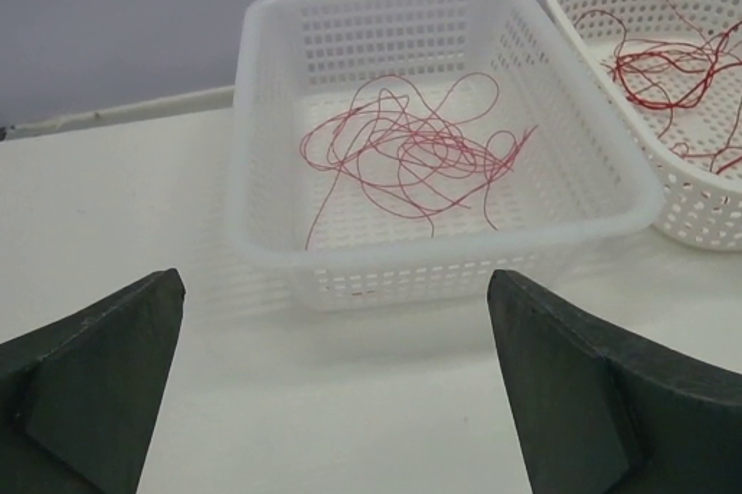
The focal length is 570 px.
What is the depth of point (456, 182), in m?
0.488
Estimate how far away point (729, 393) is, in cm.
6.8
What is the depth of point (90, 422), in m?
0.100
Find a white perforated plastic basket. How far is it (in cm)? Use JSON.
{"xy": [581, 186], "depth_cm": 39.9}
